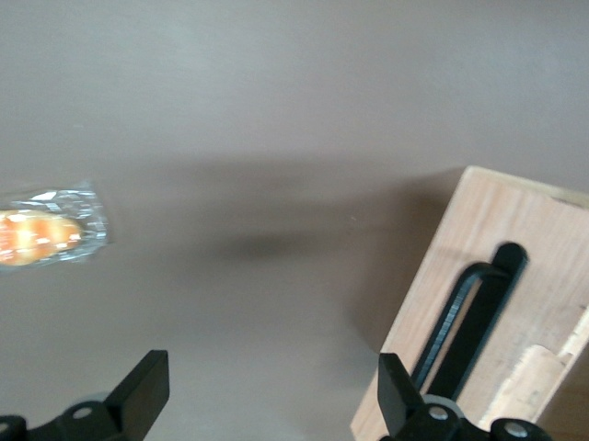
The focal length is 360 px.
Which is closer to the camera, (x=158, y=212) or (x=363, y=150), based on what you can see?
(x=158, y=212)

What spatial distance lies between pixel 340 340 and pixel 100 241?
37.4 cm

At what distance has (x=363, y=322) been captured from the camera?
1.848 feet

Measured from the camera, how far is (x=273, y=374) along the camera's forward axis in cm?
56.0

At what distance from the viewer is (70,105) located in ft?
1.263

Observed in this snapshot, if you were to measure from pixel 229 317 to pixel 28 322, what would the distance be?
0.825 ft

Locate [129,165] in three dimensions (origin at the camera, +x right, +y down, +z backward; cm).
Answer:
(-19.7, -7.1, -41.7)

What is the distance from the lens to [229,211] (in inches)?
18.13

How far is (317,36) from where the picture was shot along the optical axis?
16.32 inches

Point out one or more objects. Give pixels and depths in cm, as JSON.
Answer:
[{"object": "bread roll", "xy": [41, 234], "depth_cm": 39.2}]

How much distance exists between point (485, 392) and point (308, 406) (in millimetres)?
310

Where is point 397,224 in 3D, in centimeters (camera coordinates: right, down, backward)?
(14.5, -0.2, -51.9)

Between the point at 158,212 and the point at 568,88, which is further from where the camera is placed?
the point at 568,88

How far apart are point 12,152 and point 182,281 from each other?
9.39 inches

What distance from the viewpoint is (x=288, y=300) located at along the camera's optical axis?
522 mm

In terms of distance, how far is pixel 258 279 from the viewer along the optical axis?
19.70 inches

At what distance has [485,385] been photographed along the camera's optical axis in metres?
0.381
